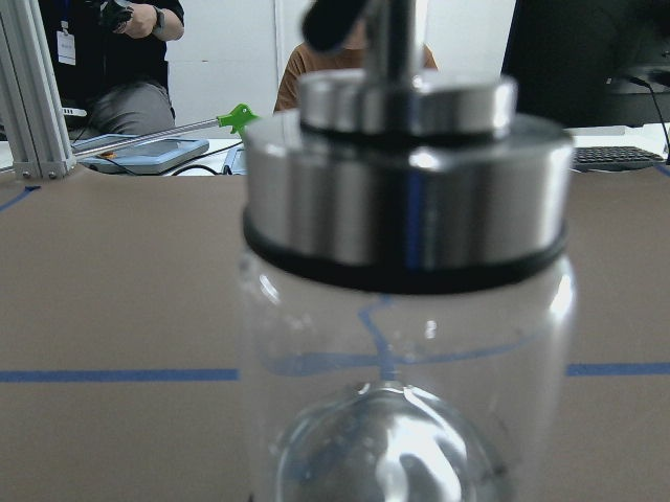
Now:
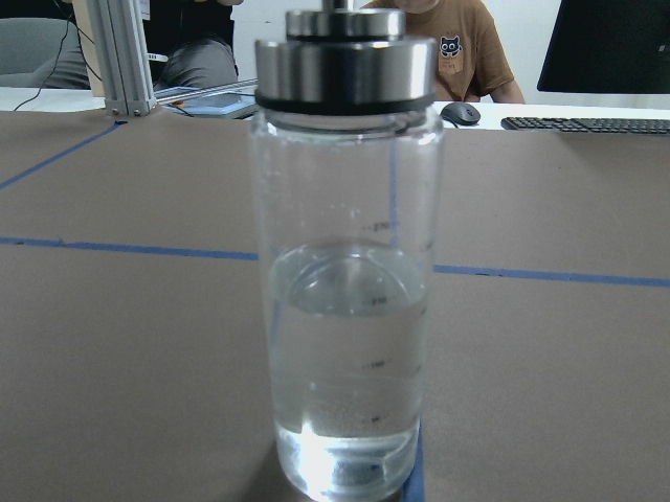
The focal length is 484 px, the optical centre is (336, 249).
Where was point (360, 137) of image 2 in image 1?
moved
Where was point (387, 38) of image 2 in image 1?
moved
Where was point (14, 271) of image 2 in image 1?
out of view
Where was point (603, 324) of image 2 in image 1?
[636, 441]
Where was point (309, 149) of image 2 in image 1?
moved
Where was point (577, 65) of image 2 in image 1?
[529, 101]
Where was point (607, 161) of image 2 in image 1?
[577, 205]
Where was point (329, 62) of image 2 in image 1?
moved
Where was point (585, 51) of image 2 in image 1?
[536, 87]
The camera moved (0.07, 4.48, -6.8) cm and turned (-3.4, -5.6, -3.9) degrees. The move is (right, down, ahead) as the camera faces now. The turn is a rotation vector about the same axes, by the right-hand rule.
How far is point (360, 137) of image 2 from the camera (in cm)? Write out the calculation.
Match in image 1: it moved, so can't triangulate
Depth by eye ≈ 13.1 cm
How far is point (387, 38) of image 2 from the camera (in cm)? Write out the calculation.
Match in image 1: it moved, so can't triangulate
Depth by eye ≈ 12.8 cm
